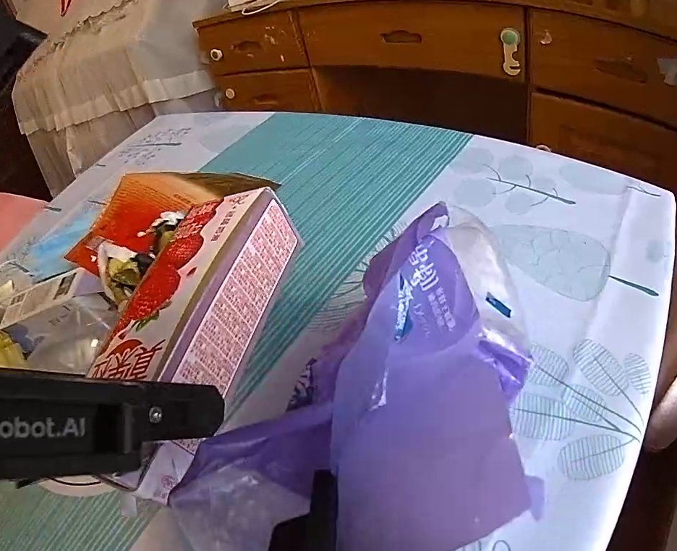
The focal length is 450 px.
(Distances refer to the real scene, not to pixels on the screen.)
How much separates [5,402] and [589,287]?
0.257 metres

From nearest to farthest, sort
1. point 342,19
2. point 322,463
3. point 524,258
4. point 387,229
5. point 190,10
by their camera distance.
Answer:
1. point 322,463
2. point 524,258
3. point 387,229
4. point 342,19
5. point 190,10

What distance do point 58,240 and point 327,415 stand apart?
337 millimetres

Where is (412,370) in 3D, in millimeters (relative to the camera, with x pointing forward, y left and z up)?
(115, -20, -25)

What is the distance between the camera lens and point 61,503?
18.9 cm

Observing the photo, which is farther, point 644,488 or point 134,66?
point 134,66

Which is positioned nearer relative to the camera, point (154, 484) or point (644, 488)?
point (154, 484)

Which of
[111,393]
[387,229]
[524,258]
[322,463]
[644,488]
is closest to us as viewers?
[111,393]

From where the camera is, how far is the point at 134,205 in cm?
31.1

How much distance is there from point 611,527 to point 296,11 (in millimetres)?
999

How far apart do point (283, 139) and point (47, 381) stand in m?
0.386

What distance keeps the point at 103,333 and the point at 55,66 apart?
1.728 m

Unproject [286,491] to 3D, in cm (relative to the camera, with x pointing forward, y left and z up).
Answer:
(11.1, 1.5, -5.9)

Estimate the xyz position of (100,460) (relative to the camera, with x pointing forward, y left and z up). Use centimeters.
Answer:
(7.0, 4.6, -3.3)

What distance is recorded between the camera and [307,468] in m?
0.112

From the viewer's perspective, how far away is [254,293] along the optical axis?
0.182 m

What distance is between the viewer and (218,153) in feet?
1.414

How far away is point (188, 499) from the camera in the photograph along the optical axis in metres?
0.113

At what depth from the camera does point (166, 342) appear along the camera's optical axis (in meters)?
0.145

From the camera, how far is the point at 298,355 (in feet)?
0.747

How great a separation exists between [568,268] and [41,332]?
1.162 ft

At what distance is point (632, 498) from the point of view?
1.949ft

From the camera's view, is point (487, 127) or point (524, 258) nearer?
point (524, 258)
